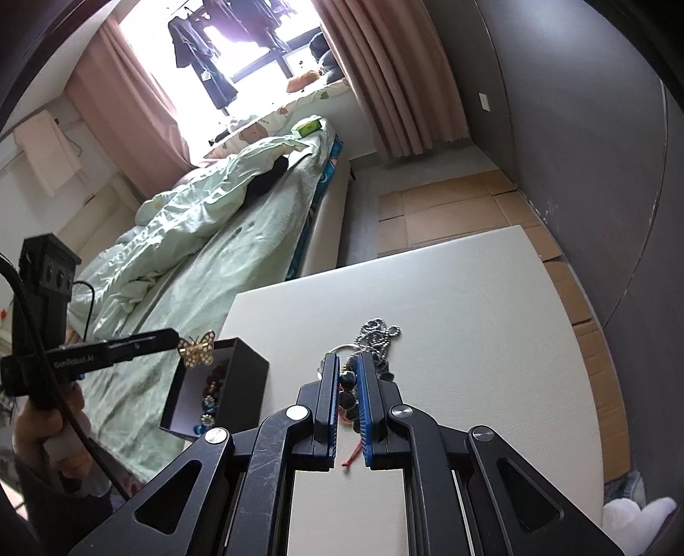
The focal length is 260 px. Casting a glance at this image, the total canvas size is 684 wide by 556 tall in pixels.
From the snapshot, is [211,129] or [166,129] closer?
[166,129]

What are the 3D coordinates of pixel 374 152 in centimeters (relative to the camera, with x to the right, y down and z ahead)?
(19.2, -93.1, 155.3)

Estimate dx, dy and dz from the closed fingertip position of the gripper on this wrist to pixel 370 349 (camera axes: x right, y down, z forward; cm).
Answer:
(2.3, 1.6, 12.0)

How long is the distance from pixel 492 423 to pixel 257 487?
180 millimetres

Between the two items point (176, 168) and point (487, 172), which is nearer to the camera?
point (487, 172)

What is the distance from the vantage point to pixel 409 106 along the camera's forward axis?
3.878ft

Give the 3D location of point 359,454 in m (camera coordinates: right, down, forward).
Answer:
(0.011, 0.131, 0.188)

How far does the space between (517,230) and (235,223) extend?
669mm

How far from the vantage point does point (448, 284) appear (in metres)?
0.260

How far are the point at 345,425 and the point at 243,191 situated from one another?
715 mm

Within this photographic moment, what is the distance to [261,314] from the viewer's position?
1.176 ft

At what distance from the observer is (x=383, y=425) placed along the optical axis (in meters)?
0.071

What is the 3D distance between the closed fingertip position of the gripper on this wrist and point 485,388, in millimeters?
126

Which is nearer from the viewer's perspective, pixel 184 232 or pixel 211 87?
pixel 184 232

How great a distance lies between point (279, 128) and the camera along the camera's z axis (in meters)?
1.451

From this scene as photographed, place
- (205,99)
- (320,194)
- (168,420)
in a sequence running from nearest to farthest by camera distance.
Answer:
(168,420)
(320,194)
(205,99)

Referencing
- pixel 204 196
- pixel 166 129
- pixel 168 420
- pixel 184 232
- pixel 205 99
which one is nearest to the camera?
pixel 168 420

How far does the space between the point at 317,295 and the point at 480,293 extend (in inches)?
7.73

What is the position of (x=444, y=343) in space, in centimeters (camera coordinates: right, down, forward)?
(8.8, 4.4, 22.2)

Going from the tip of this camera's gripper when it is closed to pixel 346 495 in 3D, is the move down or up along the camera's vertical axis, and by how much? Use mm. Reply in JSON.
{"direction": "down", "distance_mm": 124}

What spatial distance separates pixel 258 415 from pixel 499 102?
1.236m

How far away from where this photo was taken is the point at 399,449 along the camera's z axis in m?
0.063

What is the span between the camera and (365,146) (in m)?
1.535

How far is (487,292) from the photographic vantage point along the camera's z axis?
0.231 meters

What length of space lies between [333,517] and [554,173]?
0.949m

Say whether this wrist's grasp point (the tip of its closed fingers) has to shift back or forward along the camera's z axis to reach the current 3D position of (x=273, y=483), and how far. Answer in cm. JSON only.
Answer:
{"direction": "back", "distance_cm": 8.3}

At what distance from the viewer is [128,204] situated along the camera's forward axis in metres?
1.705
